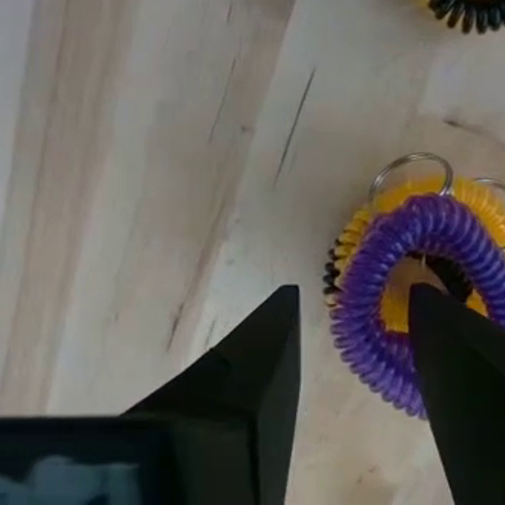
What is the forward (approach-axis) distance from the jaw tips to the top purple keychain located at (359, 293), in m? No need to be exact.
0.01
